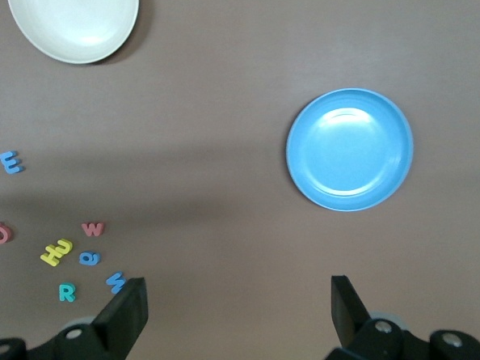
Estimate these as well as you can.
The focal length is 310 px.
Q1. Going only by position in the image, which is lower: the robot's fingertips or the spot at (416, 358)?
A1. The spot at (416, 358).

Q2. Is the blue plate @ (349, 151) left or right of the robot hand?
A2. Right.

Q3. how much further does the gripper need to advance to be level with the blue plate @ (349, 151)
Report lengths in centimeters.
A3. Approximately 35.5 centimeters.

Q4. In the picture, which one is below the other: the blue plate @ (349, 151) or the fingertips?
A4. The fingertips.

